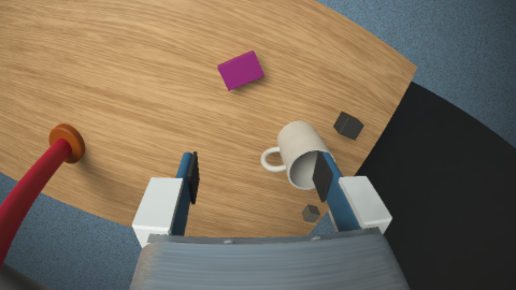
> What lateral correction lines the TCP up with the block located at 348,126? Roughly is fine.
About 188 millimetres right.
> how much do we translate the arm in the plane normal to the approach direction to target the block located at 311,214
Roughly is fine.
Roughly 158 millimetres right and 305 millimetres down.
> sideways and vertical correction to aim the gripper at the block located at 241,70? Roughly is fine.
4 millimetres left and 6 millimetres up, then it's aligned.
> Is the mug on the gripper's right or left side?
The mug? right.
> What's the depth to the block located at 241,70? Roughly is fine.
Close to 350 millimetres.
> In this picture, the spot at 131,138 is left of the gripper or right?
The answer is left.
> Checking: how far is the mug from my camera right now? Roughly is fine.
Looks like 364 millimetres.
